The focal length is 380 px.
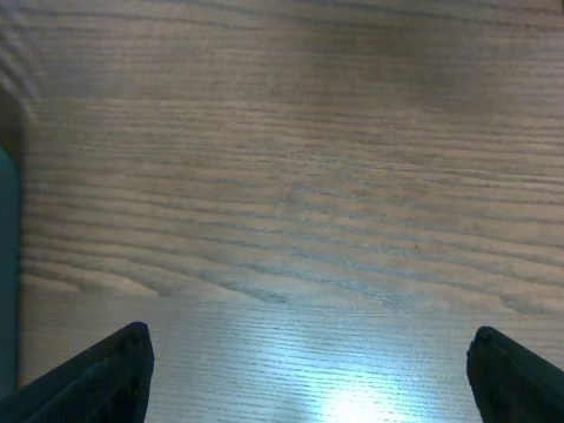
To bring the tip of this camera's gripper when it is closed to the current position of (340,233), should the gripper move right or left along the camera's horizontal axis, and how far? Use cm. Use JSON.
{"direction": "right", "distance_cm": 3.3}

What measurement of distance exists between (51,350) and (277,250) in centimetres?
19.0

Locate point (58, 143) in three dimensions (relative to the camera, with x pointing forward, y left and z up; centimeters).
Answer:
(29.4, 16.4, 5.0)

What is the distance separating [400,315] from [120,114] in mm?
245

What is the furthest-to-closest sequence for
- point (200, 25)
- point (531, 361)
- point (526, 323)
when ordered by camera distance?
point (200, 25) > point (526, 323) > point (531, 361)

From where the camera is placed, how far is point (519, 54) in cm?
23.9

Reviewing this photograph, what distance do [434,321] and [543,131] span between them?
147 mm

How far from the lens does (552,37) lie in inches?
9.25

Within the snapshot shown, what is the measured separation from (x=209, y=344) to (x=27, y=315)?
142mm

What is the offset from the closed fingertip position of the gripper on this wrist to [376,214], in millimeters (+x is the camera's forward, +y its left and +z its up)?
(162, -58, 32)

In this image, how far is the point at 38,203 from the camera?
11.73 inches

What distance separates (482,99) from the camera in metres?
0.244

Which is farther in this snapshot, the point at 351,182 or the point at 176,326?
the point at 176,326

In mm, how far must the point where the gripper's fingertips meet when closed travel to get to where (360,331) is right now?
180

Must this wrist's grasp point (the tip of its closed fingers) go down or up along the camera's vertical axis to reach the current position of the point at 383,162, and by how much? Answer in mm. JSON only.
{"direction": "up", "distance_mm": 67}

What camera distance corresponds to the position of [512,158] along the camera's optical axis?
241 millimetres

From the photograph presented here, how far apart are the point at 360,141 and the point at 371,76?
45 millimetres

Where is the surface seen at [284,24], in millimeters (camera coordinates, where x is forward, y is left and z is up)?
(264, -2, 130)

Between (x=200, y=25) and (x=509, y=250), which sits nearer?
(x=509, y=250)

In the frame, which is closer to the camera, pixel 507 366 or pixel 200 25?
pixel 507 366

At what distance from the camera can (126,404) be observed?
0.281 feet

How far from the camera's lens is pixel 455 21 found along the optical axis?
0.245 meters

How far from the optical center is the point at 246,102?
0.270m

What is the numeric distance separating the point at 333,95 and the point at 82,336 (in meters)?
0.254

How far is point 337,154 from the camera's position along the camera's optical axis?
261 millimetres

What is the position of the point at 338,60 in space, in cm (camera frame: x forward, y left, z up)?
(25.9, -3.9, 10.3)

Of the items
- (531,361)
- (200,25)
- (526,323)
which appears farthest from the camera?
(200,25)
